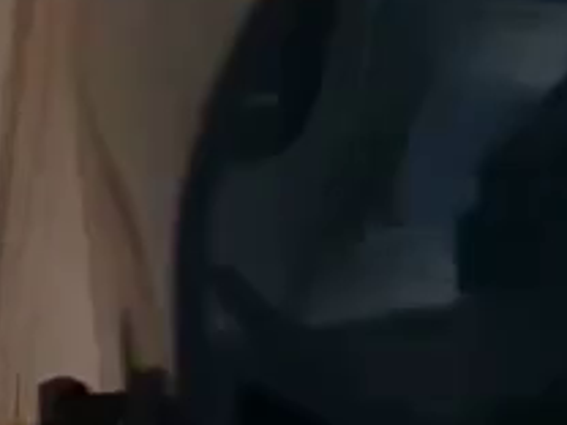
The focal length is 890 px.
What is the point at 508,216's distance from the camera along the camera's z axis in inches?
9.44

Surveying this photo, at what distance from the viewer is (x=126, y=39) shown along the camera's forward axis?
8.35 inches

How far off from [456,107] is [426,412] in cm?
8.0

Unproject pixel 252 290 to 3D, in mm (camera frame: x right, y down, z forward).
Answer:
(-9, 21, 234)

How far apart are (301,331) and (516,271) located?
2.24 inches

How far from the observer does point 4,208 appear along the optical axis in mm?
231

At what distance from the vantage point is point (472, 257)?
241 mm

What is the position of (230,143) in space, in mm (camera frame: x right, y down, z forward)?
(-14, -17, 224)

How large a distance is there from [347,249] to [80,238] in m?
0.07

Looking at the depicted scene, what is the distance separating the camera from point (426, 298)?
0.24m

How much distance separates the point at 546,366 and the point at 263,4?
0.12 meters

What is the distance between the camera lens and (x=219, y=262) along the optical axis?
231 millimetres

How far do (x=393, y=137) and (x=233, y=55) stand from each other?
46mm

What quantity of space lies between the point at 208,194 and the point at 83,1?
0.06m

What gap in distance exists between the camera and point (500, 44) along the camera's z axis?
8.83 inches

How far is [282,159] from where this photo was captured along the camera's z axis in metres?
0.23

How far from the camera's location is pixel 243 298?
9.20 inches

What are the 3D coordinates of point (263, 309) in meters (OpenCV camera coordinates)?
(-0.006, 0.026, 0.235)
